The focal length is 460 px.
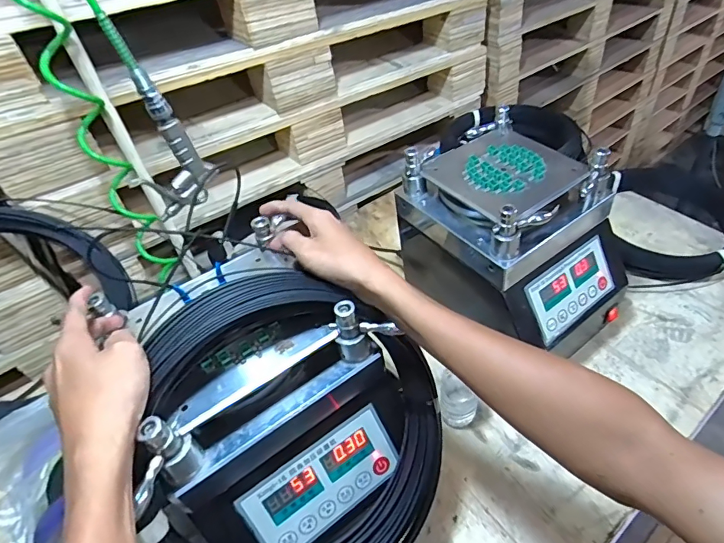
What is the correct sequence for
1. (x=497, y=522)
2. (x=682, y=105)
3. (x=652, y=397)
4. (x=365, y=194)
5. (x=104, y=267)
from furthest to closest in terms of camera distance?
(x=682, y=105) > (x=365, y=194) > (x=104, y=267) > (x=652, y=397) > (x=497, y=522)

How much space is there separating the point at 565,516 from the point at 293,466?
341mm

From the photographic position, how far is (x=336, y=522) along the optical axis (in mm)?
479

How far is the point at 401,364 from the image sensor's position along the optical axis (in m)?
0.478

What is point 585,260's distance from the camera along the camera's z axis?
595mm

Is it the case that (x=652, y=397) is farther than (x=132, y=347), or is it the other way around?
(x=652, y=397)

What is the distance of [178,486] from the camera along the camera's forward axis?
1.343 feet

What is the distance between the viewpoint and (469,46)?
1.085 m

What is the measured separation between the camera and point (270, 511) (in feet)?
1.477

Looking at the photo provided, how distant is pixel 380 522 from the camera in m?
0.452

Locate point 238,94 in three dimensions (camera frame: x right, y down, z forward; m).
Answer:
(-0.256, -0.379, 1.035)

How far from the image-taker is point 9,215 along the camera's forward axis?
75.2 cm

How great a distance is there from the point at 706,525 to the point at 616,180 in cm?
80.8

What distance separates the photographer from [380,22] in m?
0.979

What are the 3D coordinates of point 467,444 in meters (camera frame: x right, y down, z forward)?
(0.146, 0.237, 0.613)

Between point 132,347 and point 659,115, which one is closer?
point 132,347

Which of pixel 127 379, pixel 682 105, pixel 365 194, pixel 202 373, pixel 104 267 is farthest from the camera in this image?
pixel 682 105

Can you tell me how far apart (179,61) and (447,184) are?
1.741 feet

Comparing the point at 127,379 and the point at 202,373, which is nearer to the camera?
the point at 127,379

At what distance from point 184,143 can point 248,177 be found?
0.378 metres

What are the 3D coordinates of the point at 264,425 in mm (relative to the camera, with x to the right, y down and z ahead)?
(-85, 139, 432)

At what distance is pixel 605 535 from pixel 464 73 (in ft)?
3.312

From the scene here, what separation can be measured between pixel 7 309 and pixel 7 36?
438mm
